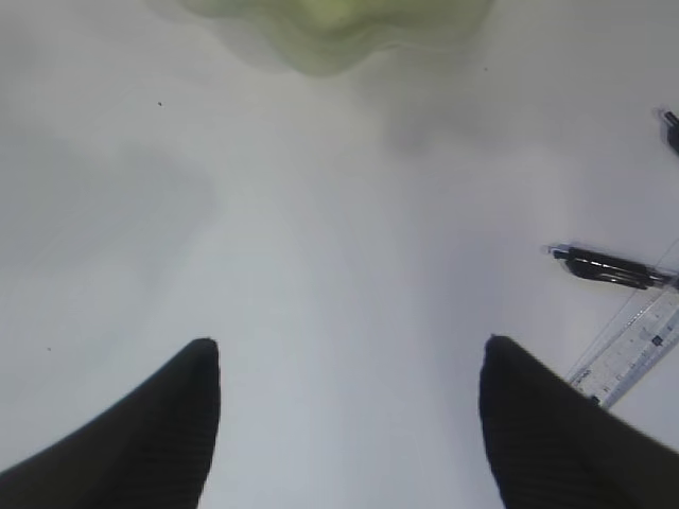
1. distance camera the spot at column 632, row 54
31.0 cm
2. Give me the depth of the spot at column 470, row 68.
31.0 cm
3. What distance is the spot at column 412, row 356 from the camera at?
30.9 cm
